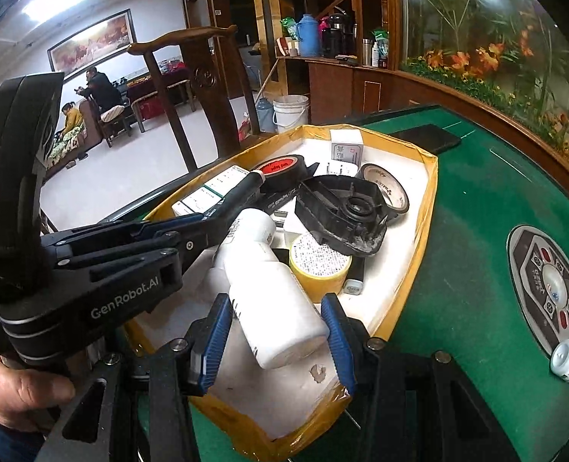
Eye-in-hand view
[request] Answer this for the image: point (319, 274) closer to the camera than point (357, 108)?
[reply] Yes.
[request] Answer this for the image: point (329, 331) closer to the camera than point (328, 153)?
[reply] Yes.
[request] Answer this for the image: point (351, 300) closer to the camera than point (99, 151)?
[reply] Yes.
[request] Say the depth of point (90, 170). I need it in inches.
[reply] 86.0
